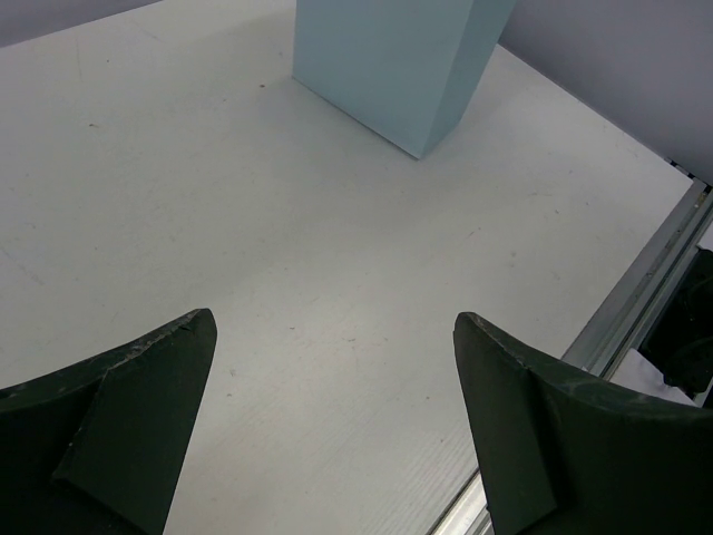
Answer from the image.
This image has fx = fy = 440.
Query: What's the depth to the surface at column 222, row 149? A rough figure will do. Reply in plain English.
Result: The camera's distance to the surface at column 222, row 149 comes out to 499 millimeters.
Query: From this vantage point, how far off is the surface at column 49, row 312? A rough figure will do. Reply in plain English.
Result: Seen from the camera, the surface at column 49, row 312 lies at a depth of 377 millimeters.
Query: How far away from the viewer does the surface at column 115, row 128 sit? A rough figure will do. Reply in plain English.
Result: The surface at column 115, row 128 lies at roughly 488 millimeters from the camera.
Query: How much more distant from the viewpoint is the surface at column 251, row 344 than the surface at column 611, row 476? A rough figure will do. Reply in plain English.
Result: How much farther the surface at column 251, row 344 is than the surface at column 611, row 476 from the camera: 334 millimeters.
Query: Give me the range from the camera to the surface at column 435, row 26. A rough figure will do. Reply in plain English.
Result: Looking through the camera, the surface at column 435, row 26 is about 422 millimeters away.
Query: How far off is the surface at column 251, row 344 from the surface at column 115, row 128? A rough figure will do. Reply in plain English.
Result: The surface at column 115, row 128 and the surface at column 251, row 344 are 302 millimeters apart.
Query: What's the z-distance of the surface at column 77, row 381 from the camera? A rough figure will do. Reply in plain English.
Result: The surface at column 77, row 381 lies at roughly 84 millimeters from the camera.
